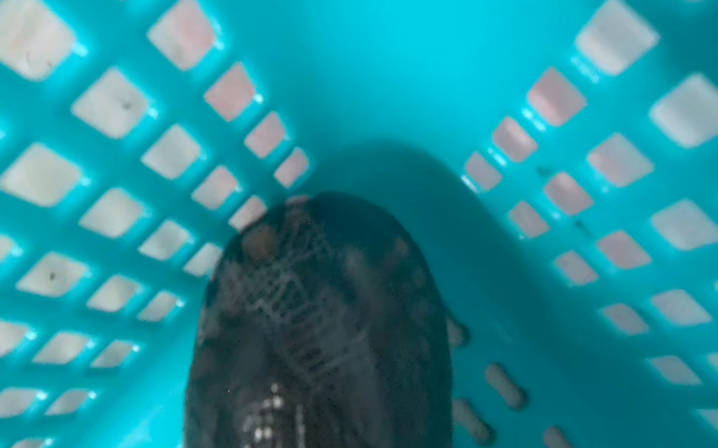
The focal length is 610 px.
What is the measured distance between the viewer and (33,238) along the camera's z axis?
68mm

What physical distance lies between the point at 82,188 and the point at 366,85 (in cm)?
4.3

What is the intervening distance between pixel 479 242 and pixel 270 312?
0.048 metres

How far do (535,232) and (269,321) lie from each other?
0.048m

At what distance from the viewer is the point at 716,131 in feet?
0.206

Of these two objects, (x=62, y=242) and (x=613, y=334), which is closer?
(x=62, y=242)

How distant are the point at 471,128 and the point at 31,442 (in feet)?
0.292

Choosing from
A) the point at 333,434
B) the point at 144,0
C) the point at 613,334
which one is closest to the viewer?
the point at 144,0

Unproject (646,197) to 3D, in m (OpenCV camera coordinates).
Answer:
(0.035, -0.003, 0.077)

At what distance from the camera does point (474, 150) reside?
0.316 feet

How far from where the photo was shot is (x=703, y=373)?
9.4 cm

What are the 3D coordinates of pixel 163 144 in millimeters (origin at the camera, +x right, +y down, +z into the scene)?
(-25, -9, 75)

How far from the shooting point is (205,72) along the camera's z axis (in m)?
0.070

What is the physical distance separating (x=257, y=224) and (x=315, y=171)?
0.020 m

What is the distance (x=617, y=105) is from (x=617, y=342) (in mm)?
51

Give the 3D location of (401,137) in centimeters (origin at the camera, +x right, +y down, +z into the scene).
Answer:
(0.7, -1.4, 10.3)

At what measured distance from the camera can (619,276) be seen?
94mm

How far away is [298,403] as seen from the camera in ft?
0.252

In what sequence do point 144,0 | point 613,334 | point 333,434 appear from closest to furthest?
point 144,0 < point 333,434 < point 613,334

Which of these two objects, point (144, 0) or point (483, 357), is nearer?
point (144, 0)

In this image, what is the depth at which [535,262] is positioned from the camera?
0.109 metres

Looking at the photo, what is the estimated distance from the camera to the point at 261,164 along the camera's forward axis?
0.095m

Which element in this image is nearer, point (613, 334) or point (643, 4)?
point (643, 4)
